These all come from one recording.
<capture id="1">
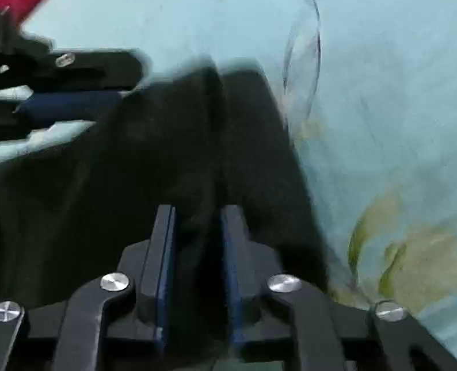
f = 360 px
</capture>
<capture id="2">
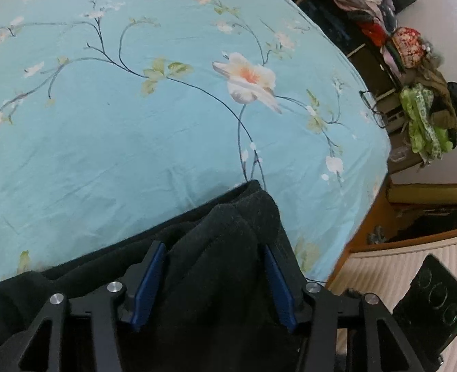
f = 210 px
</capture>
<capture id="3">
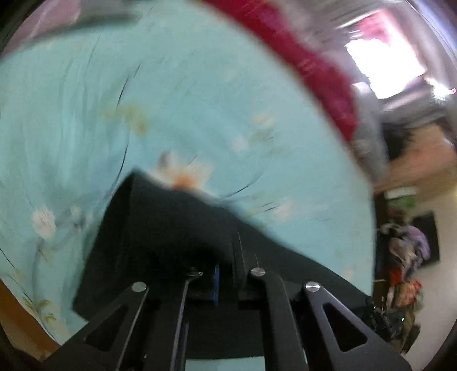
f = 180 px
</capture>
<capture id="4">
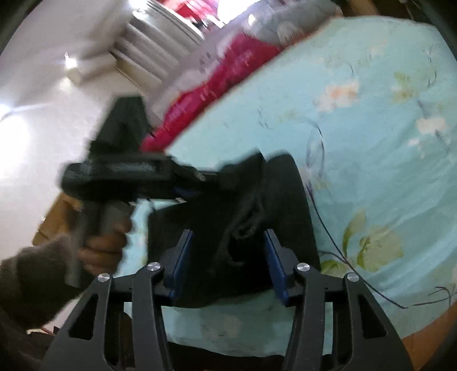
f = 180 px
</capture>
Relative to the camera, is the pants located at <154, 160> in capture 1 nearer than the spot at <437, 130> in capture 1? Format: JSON {"answer": false}
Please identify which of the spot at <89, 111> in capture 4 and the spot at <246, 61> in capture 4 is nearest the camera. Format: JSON {"answer": "spot at <246, 61> in capture 4"}
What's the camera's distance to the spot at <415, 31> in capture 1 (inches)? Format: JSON {"answer_in": 6.2}
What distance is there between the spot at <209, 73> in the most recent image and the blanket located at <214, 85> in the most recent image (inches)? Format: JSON {"answer_in": 31.4}
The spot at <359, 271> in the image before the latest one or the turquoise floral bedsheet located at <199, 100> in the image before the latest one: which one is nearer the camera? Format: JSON {"answer": "turquoise floral bedsheet located at <199, 100> in the image before the latest one"}
